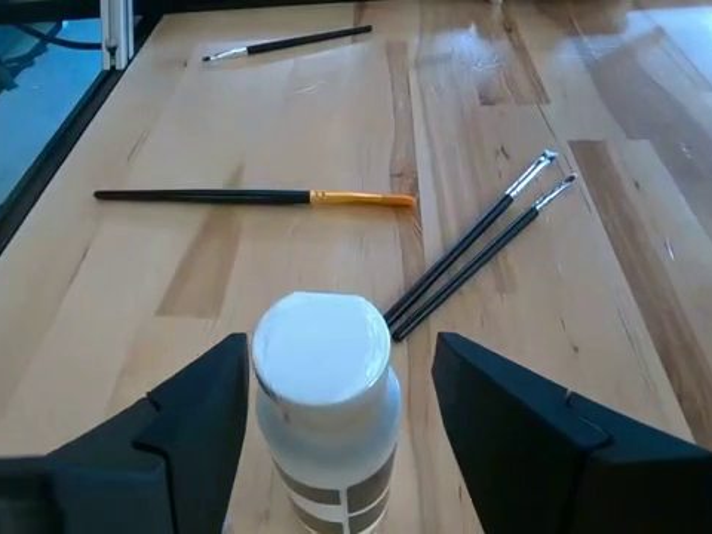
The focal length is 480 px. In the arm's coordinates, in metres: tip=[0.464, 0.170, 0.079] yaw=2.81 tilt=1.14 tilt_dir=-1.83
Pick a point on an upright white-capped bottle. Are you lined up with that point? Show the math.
Upright white-capped bottle: pixel (321, 393)
Going straight down, the gripper lands at: (349, 348)
Offset right in the image ≈ -0.005 m
Offset up in the image ≈ -0.019 m
Image right, in the arm's axes = (cos(yaw), sin(yaw)) = (cos(2.81), sin(2.81)) = (-0.946, 0.326)
Image up, in the arm's axes = (-sin(yaw), cos(yaw)) = (-0.326, -0.946)
Move = offset right × image right + offset up × image up = -0.005 × (-0.946, 0.326) + (-0.019) × (-0.326, -0.946) = (0.011, 0.016) m
Target = tip + move = (0.464, 0.170) + (0.011, 0.016) = (0.475, 0.186) m
Distance to move = √(0.011² + 0.016²) = 0.019 m
Lined up (within 0.02 m)? 0.019 < 0.02, so yes
